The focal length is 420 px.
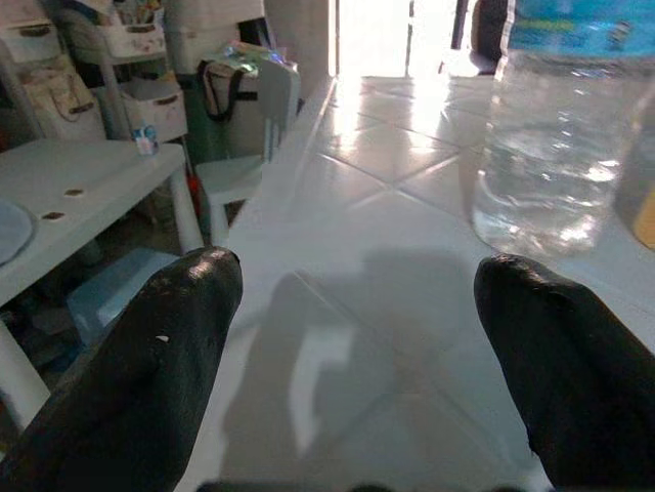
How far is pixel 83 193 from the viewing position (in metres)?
0.88

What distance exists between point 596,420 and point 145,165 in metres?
1.08

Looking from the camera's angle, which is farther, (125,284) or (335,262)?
(125,284)

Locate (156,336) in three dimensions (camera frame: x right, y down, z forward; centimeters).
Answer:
(-2.7, 1.4, 6.4)

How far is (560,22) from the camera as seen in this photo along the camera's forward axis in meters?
0.15

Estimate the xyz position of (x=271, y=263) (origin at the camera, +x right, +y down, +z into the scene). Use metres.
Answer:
(-0.029, 0.009, 0.208)

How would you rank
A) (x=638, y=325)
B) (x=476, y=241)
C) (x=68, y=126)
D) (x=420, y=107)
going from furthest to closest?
1. (x=68, y=126)
2. (x=420, y=107)
3. (x=476, y=241)
4. (x=638, y=325)

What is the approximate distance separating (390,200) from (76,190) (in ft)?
2.83

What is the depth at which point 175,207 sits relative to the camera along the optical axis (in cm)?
117.5

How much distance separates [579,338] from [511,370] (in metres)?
0.03

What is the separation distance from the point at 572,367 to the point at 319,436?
84 mm

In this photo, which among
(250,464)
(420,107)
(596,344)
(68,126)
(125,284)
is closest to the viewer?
(596,344)

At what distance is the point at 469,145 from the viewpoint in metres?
0.37

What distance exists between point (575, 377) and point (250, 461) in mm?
93

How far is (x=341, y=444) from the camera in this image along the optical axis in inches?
4.91

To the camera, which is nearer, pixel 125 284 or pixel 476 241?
pixel 476 241

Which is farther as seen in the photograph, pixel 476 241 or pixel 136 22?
pixel 136 22

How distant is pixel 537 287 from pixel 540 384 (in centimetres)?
1.7

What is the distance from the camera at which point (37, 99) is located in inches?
46.91

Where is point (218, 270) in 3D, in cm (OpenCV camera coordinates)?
(-2.5, 0.6, 9.4)

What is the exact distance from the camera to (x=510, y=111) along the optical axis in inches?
6.94

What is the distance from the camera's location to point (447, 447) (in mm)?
122

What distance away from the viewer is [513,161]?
0.18 m
